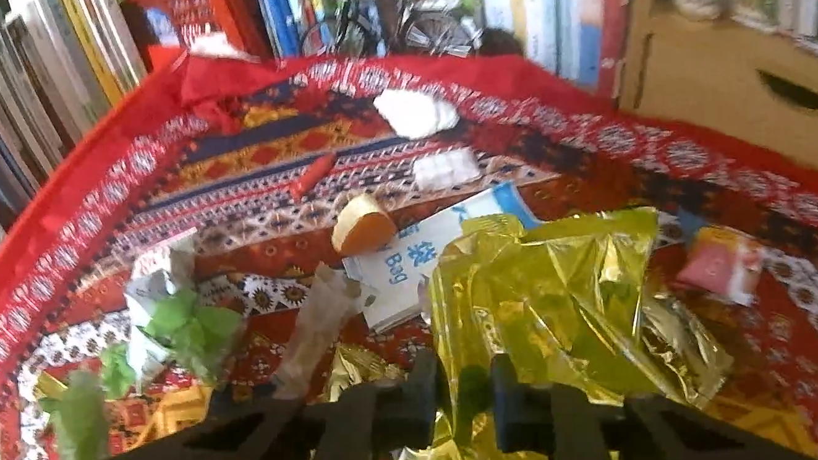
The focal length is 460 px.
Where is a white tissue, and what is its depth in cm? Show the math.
Position in the image: (416, 112)
Endpoints: (373, 103), (455, 127)
Size in the image = √((455 − 373)² + (127 − 103)²) = 85 px
Physical size ≈ 6.3 cm
Distance = focal length × physical size / size in the image = 460 × 6.3 / 85 = 34.1 cm
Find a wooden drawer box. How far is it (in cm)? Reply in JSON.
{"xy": [776, 106], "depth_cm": 25.3}
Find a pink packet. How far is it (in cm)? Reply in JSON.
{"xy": [719, 264], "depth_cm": 21.6}
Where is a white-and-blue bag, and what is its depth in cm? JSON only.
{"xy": [418, 255], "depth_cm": 27.2}
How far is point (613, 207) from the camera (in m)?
0.28
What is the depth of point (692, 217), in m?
0.27
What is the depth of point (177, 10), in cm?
40.9
